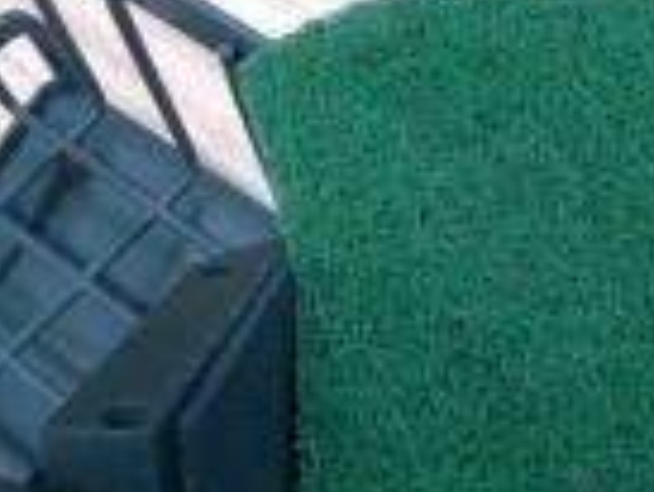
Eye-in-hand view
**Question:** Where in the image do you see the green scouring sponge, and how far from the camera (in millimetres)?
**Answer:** <637, 398>, 76 mm

